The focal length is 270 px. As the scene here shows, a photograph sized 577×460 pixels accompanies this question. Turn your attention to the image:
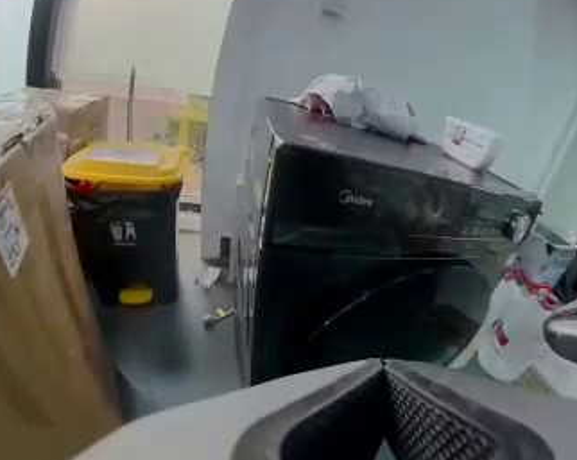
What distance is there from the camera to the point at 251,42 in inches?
37.08

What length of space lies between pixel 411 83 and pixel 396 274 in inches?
42.66

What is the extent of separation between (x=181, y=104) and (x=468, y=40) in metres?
1.422

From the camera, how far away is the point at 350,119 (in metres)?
0.548

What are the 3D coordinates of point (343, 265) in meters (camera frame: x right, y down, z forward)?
(0.074, 0.050, 0.368)

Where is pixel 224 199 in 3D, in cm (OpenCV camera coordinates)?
(-28.8, -13.5, 125.9)

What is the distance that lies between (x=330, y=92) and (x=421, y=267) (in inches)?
15.95

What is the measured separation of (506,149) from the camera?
1.301 metres

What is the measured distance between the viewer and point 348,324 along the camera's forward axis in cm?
41.0

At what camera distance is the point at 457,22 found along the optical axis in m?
0.910

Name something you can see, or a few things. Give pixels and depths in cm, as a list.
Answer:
- washing machine [382,255]: 37.3 cm

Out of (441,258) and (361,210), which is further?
(441,258)

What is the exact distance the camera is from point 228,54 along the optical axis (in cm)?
95.4

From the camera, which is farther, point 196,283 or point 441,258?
point 196,283

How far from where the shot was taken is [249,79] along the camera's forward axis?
1.013 metres

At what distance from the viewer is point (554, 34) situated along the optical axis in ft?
2.922

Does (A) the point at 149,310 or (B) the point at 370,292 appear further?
(A) the point at 149,310

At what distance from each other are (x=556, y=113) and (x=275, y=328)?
224.3 centimetres
